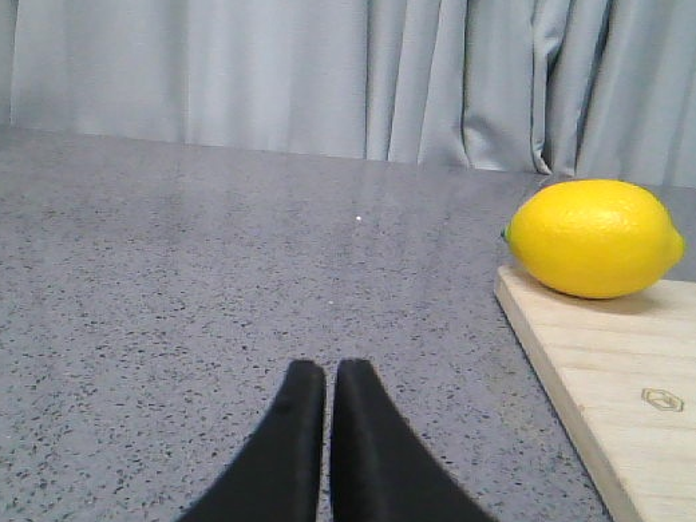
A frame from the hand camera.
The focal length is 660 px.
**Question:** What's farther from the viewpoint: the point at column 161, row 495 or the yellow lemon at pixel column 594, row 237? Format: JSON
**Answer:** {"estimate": "yellow lemon at pixel column 594, row 237"}

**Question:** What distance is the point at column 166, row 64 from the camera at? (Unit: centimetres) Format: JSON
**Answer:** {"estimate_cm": 66.6}

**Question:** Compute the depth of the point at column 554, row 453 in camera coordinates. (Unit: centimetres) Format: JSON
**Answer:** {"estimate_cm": 27.6}

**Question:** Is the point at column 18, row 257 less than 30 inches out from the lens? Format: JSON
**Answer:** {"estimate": true}

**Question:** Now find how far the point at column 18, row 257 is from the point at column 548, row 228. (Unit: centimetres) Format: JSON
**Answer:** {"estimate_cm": 30.5}

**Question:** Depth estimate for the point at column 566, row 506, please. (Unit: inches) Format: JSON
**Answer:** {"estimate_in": 9.8}

